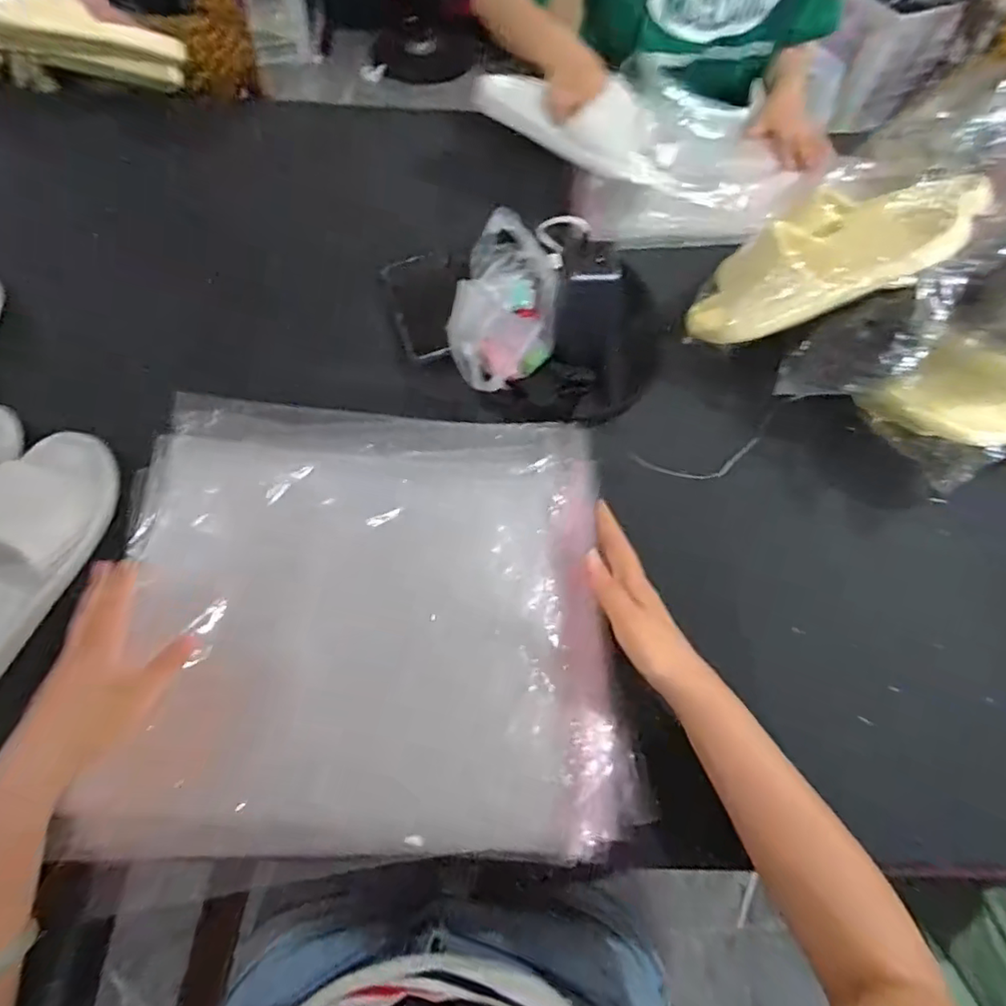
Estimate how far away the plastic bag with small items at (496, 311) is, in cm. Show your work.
Edges: (517, 214), (474, 389)
Physical size ~ 18.8 cm
Size in pixels = sqrt((517 - 474)**2 + (389 - 214)**2) = 180 px
Focal length ~ 570 px
Distance from the camera = focal length * physical size / size in pixels = 570 * 18.8 / 180 = 59.5 cm
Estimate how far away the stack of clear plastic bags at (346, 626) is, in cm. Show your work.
Edges: (61, 802), (639, 802)
Physical size ~ 46.9 cm
Size in pixels = 639 - 61 = 578 px
Distance from the camera = focal length * physical size / size in pixels = 570 * 46.9 / 578 = 46.3 cm
